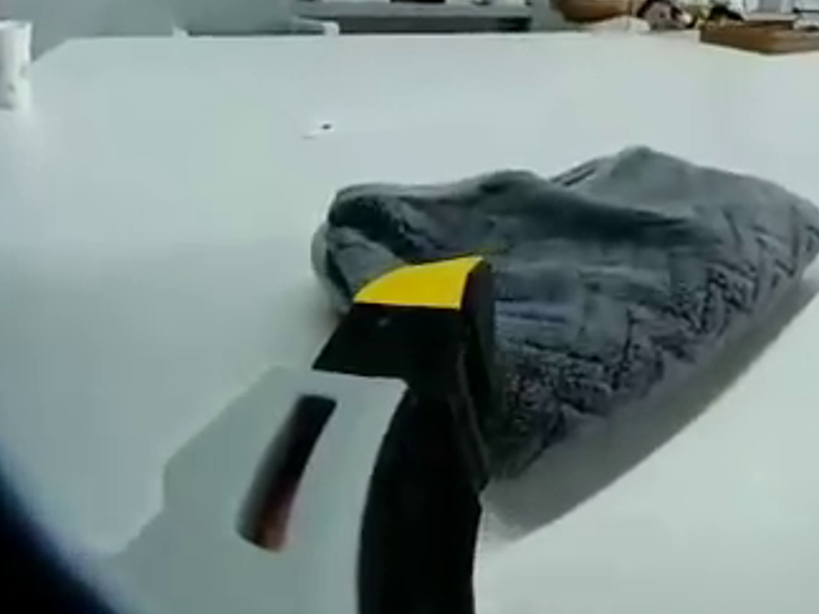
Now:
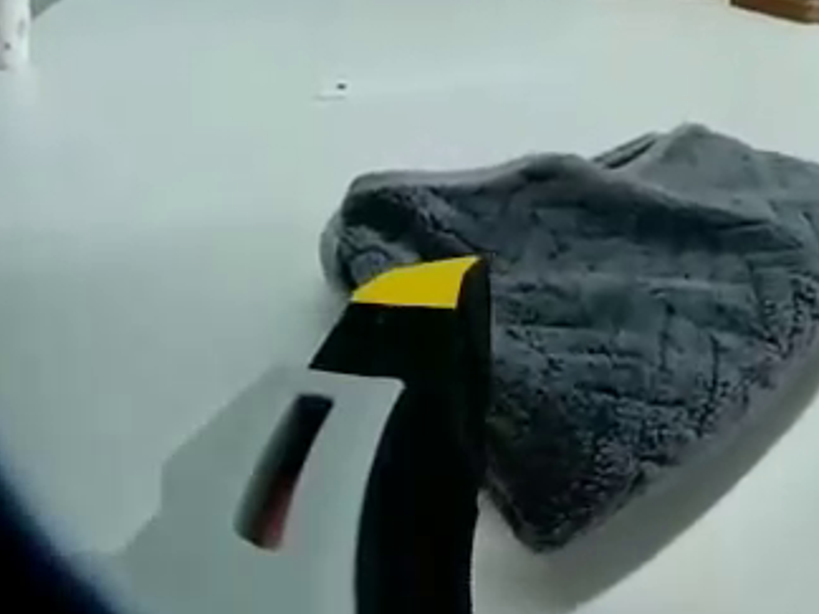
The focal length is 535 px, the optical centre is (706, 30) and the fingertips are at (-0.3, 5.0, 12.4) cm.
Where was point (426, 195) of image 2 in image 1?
[398, 202]
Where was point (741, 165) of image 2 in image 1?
[677, 178]
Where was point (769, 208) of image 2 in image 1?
[693, 211]
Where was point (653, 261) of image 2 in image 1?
[586, 253]
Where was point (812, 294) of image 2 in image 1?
[724, 280]
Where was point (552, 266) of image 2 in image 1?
[502, 258]
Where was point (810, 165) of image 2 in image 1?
[742, 177]
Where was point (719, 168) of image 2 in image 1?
[657, 181]
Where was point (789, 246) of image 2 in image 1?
[708, 241]
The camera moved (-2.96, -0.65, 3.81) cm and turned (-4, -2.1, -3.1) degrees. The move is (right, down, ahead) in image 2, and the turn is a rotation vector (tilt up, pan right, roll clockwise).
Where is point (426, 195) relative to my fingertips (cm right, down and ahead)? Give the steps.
In image 1: (398, 202)
Lens distortion: too large to triangulate
Depth by eye ≈ 17.6 cm
Right of the camera ≈ -10.6 cm
Down from the camera ≈ 6.3 cm
Offset = (right, down, depth) - fingertips = (-10.6, 6.3, 17.6) - (-0.3, 5.0, 12.4) = (-10.3, 1.3, 5.2) cm
Between the fingers? no
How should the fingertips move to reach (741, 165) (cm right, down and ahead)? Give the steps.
In image 1: (677, 178)
Lens distortion: small
Without the rotation = (677, 178) rotated by (4, 2.1, 3.1) degrees = (690, 137)
Shift in x = 690 - 741 = -51 px
Pixels from centre = 690 - 706 = -16 px
Depth = (focal length · move right - pixels from centre · move ahead) / shift = (535 · (-2.96) - (-16) · 3.81) / (-51) = (-1583.6 - (-60.96)) / (-51) = -1522.64 / (-51) = 29.9 cm
Right of the camera ≈ 2.0 cm
Down from the camera ≈ 7.7 cm
Offset = (right, down, depth) - fingertips = (2.0, 7.7, 29.9) - (-0.3, 5.0, 12.4) = (2.3, 2.7, 17.5) cm
Between the fingers? no
